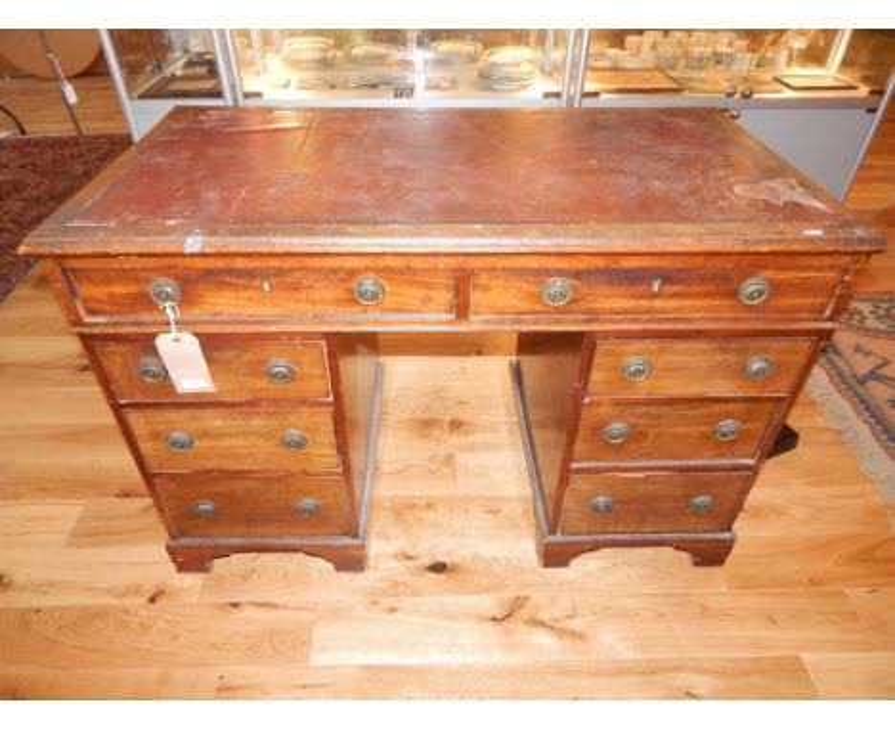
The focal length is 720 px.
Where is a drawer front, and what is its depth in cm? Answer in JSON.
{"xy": [261, 293], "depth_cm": 100.5}
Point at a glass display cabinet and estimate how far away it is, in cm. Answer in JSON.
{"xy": [402, 66], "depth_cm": 202.7}
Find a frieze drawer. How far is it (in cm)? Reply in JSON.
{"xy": [656, 291], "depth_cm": 101.5}
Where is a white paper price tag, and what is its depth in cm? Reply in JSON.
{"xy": [184, 362], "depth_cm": 104.9}
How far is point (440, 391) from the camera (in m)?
1.870
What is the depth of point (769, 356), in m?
1.089
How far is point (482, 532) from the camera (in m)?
1.485
